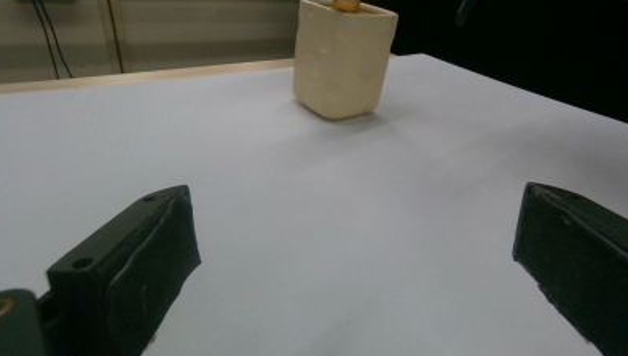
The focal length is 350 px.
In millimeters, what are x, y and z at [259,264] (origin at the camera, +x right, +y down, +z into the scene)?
(-32, 50, 200)

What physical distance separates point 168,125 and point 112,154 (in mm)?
61

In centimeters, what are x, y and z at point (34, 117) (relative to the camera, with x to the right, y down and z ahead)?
(-24.6, -5.3, 30.6)

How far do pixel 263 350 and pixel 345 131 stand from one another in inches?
9.48

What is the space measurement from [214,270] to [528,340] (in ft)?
0.562

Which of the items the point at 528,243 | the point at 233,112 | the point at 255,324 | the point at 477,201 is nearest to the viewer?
the point at 528,243

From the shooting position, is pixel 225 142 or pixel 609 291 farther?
pixel 225 142

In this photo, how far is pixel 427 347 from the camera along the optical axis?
16.9cm

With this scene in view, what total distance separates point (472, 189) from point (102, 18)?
1400 mm

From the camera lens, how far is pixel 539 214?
3.27 inches

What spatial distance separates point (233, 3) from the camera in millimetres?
1504

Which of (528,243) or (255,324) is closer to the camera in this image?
(528,243)

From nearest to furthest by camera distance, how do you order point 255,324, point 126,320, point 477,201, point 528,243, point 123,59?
point 126,320 < point 528,243 < point 255,324 < point 477,201 < point 123,59

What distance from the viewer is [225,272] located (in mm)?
192

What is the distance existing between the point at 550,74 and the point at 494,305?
2.532 feet

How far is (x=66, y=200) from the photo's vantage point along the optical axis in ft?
0.737

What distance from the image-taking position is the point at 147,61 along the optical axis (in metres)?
1.405

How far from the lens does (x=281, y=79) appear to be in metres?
0.462

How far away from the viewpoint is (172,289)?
81mm

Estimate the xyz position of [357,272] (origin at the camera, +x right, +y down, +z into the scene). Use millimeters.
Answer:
(26, 55, 203)

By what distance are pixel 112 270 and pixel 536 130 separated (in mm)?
487

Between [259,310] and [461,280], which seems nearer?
[259,310]

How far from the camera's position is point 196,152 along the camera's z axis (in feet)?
0.953
